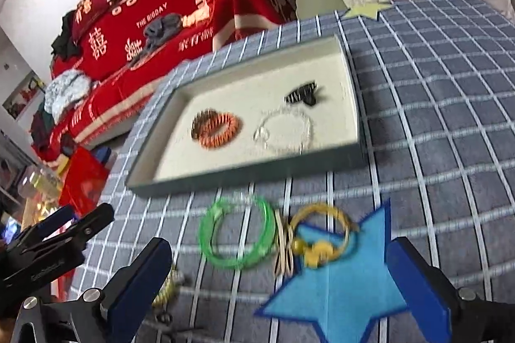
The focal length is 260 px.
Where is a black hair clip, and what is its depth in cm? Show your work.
Pixel: (305, 93)
Edges: (288, 93), (314, 94)
Size in pixels = sqrt((314 - 288)^2 + (94 - 93)^2) = 26 px
Real size: about 3.1 cm
Depth = focal length * real size / size in pixels = 260 * 3.1 / 26 = 31.0 cm
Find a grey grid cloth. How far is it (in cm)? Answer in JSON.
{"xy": [492, 159], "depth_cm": 16.5}
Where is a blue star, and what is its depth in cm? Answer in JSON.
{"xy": [342, 297], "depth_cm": 16.0}
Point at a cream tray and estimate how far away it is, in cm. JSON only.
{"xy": [170, 163], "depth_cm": 33.3}
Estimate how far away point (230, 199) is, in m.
0.255
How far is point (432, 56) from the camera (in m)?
0.265
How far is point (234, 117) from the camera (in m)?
0.315
